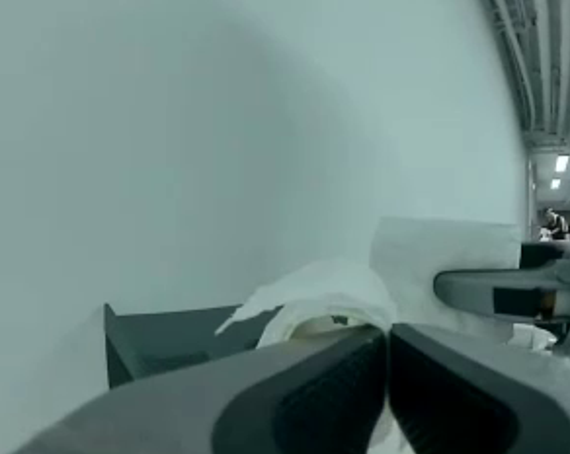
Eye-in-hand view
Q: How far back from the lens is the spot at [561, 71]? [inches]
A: 54.1 inches
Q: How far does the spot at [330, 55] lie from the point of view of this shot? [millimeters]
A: 333 millimeters
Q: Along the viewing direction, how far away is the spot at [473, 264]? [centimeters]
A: 18.8 centimeters
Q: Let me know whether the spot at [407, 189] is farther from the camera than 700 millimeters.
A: Nope
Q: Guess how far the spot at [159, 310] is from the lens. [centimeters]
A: 24.0 centimeters
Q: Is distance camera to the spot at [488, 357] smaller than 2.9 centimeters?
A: Nope
